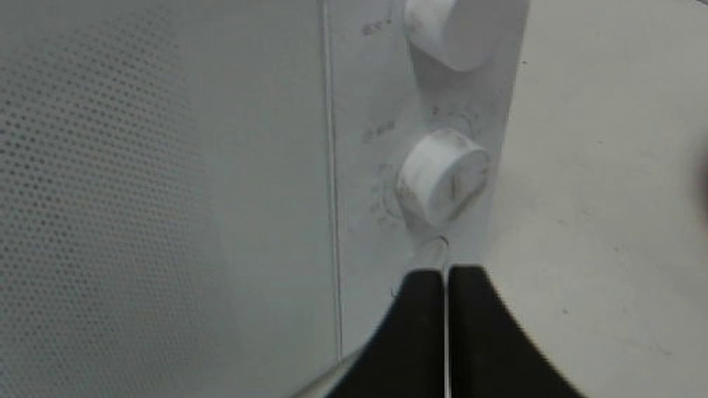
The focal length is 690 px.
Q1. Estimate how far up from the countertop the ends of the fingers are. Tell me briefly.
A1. The fingertips are 8 inches off the countertop.

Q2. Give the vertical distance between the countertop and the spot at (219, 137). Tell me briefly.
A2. The spot at (219, 137) is 7 inches above the countertop.

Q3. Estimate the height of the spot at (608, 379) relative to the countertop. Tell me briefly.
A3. Relative to the countertop, the height of the spot at (608, 379) is 0 inches.

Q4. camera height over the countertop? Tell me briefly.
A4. The camera is 12 inches above the countertop.

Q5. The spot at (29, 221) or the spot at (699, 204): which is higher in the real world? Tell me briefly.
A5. The one that's higher is the spot at (29, 221).

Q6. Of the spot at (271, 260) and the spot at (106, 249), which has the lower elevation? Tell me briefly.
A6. Of the spot at (271, 260) and the spot at (106, 249), the spot at (271, 260) is lower.

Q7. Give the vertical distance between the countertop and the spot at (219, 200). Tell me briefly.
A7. Measured up from the countertop, the spot at (219, 200) is at 6 inches.

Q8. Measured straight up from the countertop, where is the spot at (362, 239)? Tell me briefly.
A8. The spot at (362, 239) is 4 inches above the countertop.

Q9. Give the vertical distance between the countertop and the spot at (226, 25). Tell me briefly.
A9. Relative to the countertop, the height of the spot at (226, 25) is 9 inches.

